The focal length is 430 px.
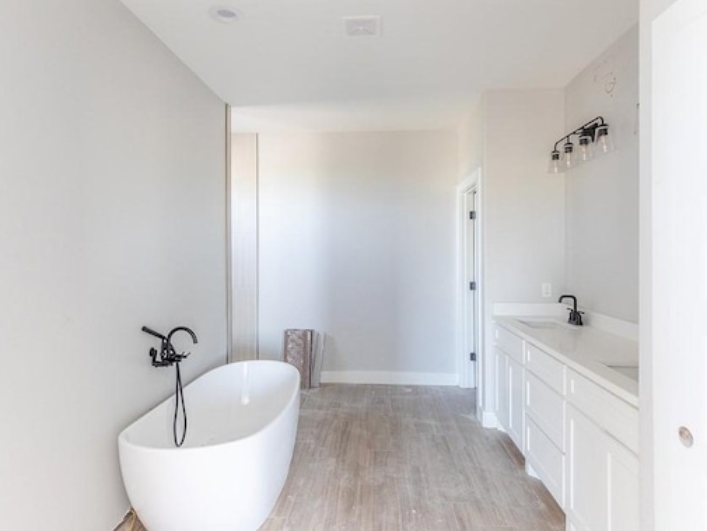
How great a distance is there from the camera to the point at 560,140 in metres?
3.24

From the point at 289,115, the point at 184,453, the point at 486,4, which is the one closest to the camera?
the point at 184,453

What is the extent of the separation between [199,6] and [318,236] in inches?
107

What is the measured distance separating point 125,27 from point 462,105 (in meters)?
2.67

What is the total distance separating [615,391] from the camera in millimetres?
1683

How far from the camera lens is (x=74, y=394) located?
5.59 feet

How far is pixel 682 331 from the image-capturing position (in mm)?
1359

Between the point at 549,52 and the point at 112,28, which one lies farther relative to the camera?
the point at 549,52

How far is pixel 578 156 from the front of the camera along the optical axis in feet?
9.91

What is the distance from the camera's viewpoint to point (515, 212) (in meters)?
3.38

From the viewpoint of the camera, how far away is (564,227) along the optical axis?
3369 mm

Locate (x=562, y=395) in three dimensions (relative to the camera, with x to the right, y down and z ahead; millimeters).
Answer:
(1011, 636, 2147)

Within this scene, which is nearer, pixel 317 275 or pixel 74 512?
pixel 74 512

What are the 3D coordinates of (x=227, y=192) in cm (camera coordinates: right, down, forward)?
(-106, -61, 350)

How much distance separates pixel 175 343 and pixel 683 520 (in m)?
2.46

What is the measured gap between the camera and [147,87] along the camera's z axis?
227 cm

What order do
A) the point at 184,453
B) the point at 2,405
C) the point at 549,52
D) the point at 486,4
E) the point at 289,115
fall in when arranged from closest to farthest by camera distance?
the point at 2,405, the point at 184,453, the point at 486,4, the point at 549,52, the point at 289,115

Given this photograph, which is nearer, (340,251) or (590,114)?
(590,114)

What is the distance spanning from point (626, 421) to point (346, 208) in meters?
3.35

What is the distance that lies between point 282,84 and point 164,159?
46.3 inches

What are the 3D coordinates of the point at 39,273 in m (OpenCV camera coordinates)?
(-1.17, 0.03, 1.52)

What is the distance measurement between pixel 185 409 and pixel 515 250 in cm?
262

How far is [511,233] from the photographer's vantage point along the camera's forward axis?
11.1 feet
